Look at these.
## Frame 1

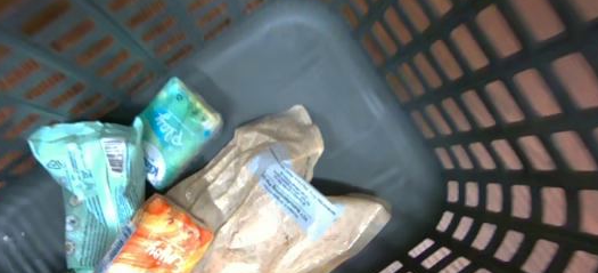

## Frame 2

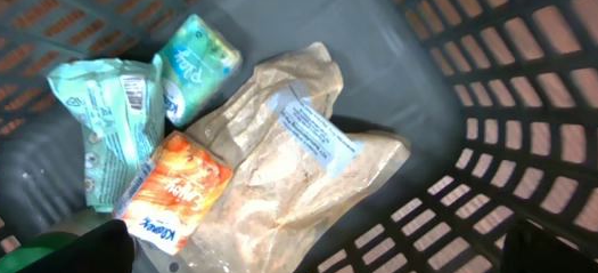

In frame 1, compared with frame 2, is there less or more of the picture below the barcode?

Less

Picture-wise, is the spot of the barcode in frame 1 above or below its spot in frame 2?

Below

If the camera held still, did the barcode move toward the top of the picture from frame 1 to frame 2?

Yes

